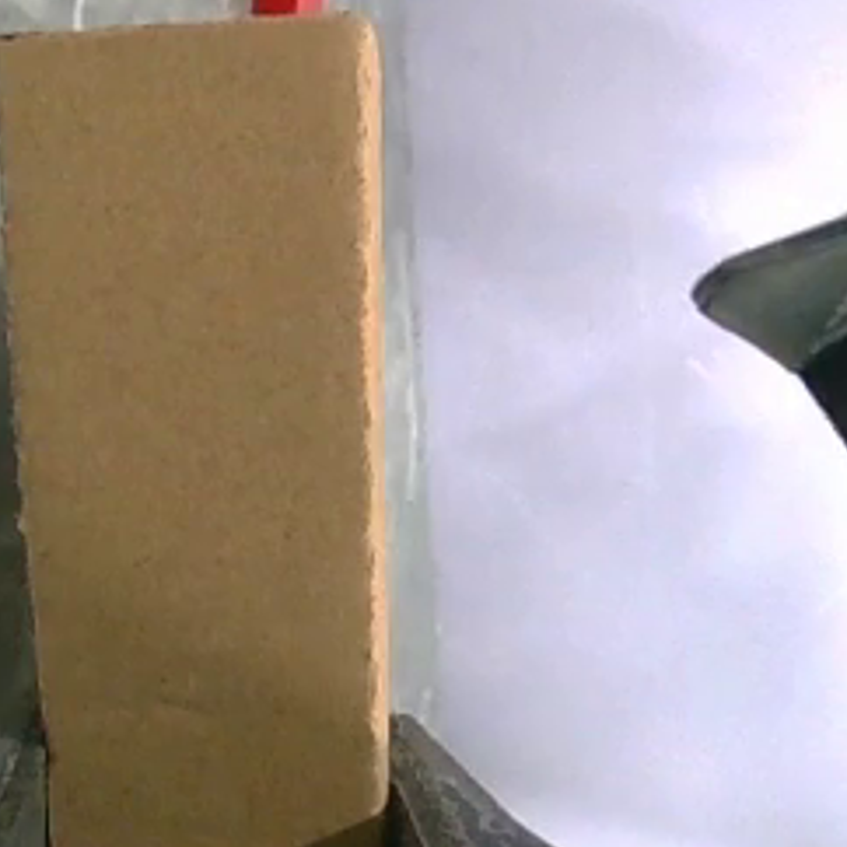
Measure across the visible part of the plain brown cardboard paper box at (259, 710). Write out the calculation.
Actual size ≈ 2.9 cm
Endpoints: (48, 721), (387, 704)
Size in the image = sqrt((387 - 48)^2 + (721 - 704)^2) = 339 px
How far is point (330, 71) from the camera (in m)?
0.10
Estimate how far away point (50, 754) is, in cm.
12.0
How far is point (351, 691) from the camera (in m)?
0.11
